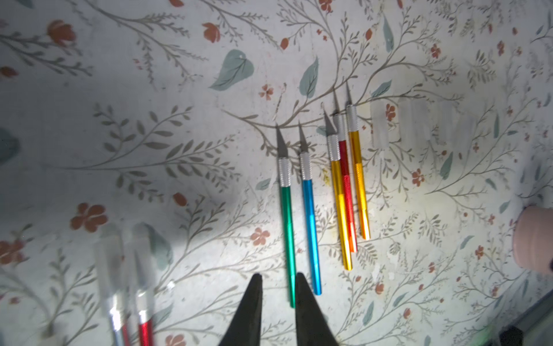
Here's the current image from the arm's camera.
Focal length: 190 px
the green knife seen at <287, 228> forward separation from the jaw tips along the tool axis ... 5.1 centimeters.
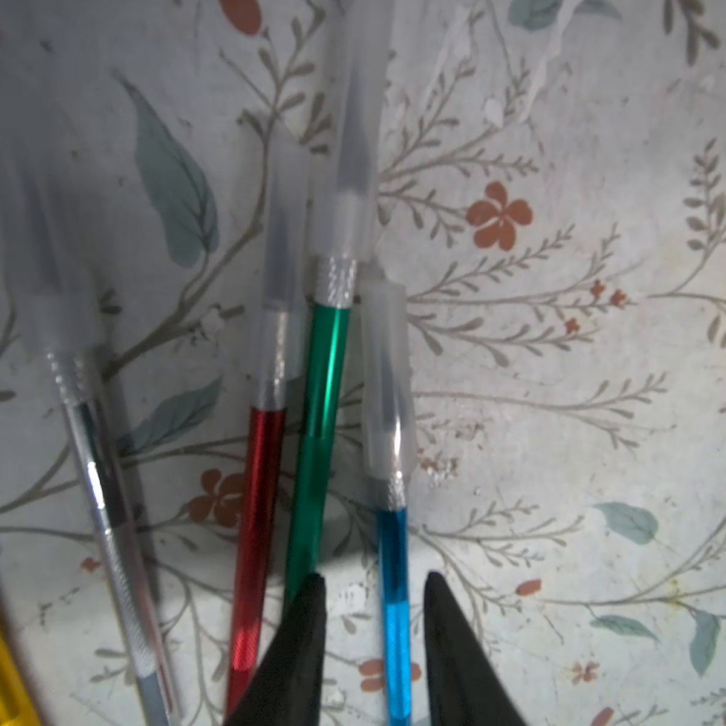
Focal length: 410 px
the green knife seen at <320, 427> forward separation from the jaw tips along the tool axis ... 0.8 centimeters.
